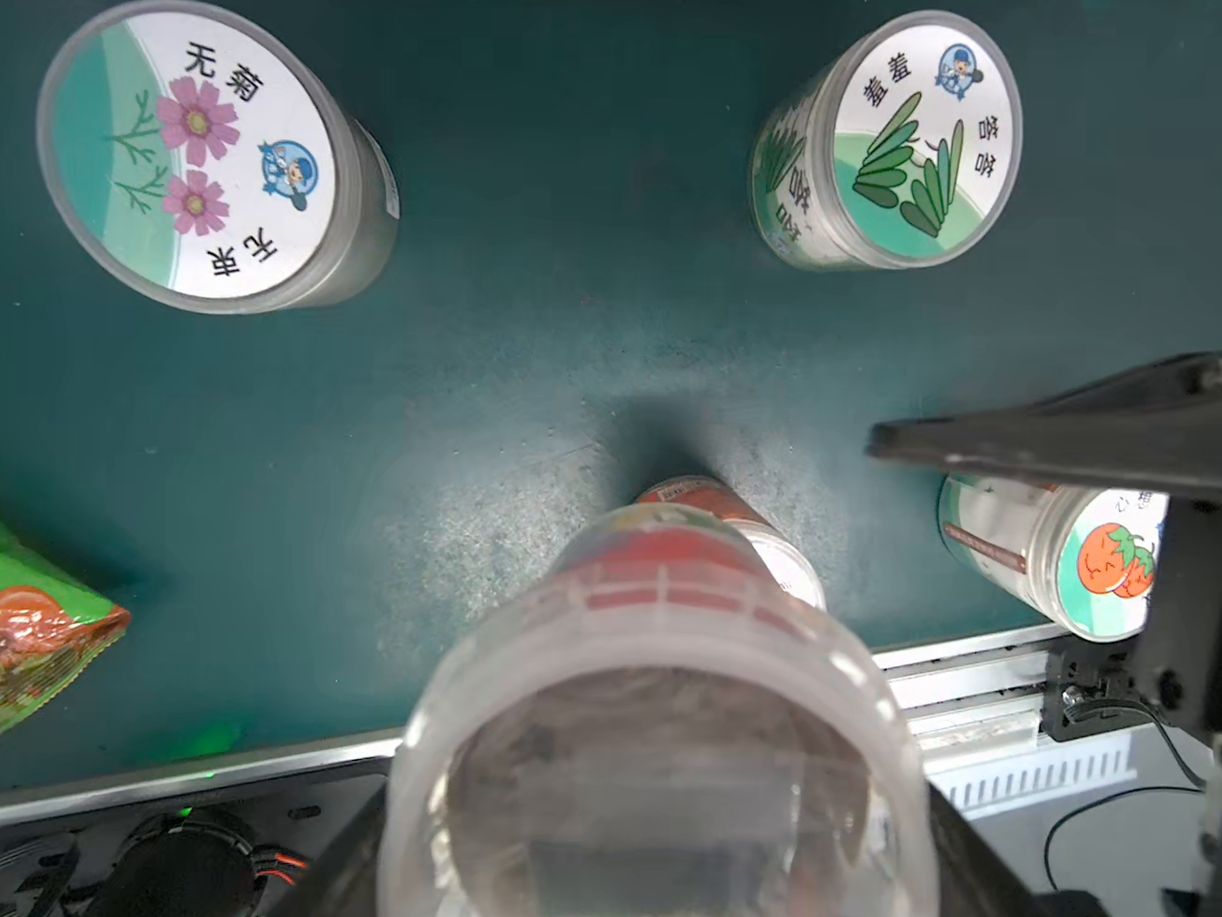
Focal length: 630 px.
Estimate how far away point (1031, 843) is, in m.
0.45
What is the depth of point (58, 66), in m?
0.18
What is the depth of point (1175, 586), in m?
0.12
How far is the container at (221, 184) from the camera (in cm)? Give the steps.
True size ≈ 8.3 cm
Edge pixels: (103, 267), (312, 75)
Size in the image = √((312 - 103)² + (267 - 75)²) = 284 px
Depth = focal length × true size / size in the image = 630 × 8.3 / 284 = 18.4 cm
